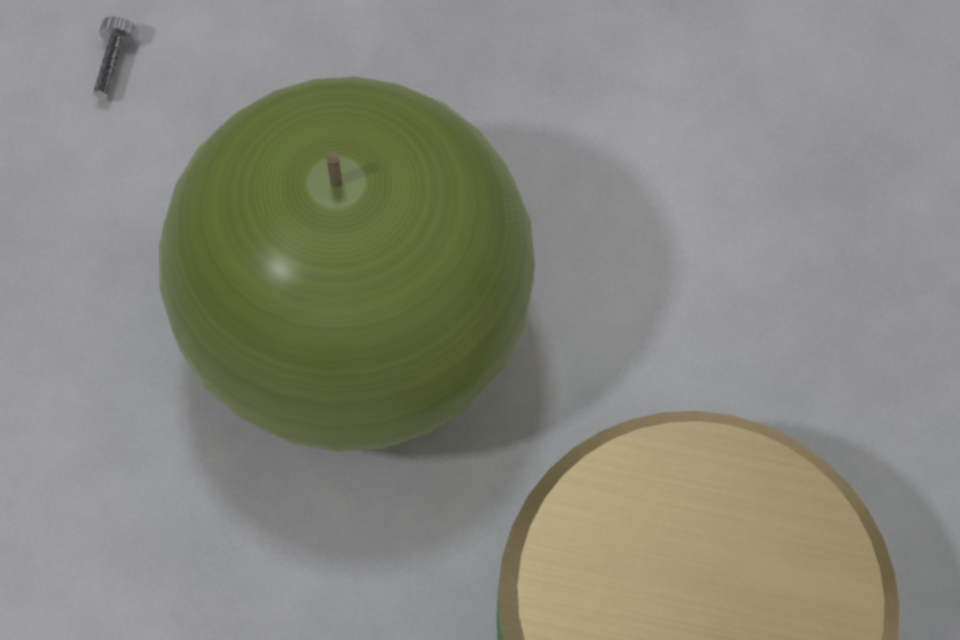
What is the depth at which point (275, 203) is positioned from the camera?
0.371 meters

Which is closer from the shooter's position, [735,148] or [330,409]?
[330,409]

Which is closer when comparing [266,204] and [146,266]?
[266,204]

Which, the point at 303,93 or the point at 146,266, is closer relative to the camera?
the point at 303,93

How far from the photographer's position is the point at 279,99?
1.277ft

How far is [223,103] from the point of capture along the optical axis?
0.468 meters

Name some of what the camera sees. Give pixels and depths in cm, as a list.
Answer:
- bolt [116,40]: 46.8 cm

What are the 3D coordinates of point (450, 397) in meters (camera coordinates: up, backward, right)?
(-0.017, -0.388, -0.006)

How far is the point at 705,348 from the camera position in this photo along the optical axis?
44.0 cm

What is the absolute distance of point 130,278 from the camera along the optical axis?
448 millimetres

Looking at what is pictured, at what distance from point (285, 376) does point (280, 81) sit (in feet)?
0.400

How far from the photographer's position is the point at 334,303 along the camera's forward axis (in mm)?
367

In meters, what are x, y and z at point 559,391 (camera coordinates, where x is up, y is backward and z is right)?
(-0.017, -0.436, 0.019)

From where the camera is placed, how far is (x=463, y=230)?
375 mm

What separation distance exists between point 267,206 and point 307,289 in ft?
0.064

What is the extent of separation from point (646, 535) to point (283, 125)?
0.380 feet

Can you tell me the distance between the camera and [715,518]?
15.21 inches
